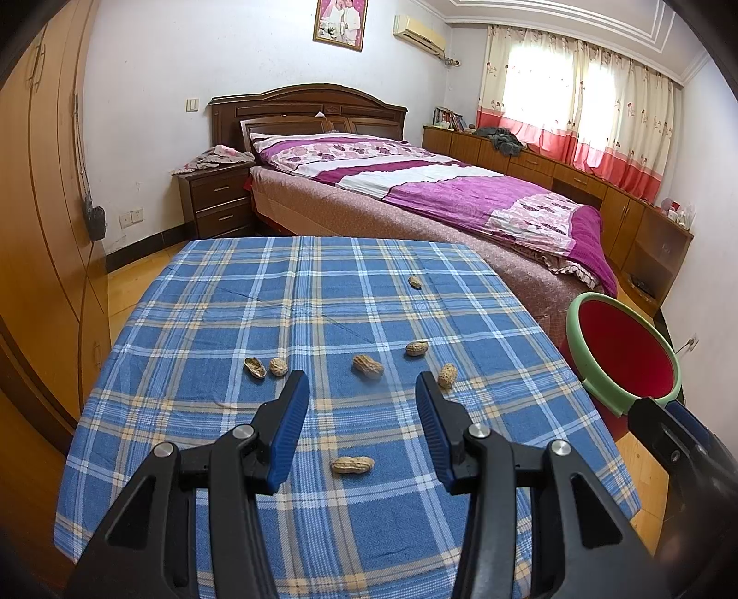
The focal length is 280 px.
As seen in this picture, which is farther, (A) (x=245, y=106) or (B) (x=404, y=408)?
(A) (x=245, y=106)

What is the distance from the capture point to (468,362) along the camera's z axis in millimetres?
290

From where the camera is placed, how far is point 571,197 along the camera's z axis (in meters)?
2.221

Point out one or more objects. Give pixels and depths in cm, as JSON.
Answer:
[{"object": "plaid bench", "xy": [208, 295], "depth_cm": 34.0}]

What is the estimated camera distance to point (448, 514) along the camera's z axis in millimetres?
161

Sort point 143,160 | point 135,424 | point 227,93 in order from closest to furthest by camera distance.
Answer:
point 135,424 < point 143,160 < point 227,93

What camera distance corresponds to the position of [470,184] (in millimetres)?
1381

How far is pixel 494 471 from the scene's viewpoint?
0.193 ft

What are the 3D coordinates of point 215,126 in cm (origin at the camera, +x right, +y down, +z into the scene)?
(-101.1, -119.9, 143.3)

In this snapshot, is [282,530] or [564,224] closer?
[282,530]

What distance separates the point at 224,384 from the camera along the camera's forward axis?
0.777ft

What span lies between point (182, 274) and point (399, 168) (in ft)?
4.833

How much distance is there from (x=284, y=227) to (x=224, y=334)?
131.2 cm

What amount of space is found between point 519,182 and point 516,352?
2019mm

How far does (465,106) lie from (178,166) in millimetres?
3343

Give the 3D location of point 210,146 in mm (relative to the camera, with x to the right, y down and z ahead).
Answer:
(-1057, -1081, 1497)

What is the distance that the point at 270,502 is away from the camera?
15.9 centimetres

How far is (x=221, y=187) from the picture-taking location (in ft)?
4.694
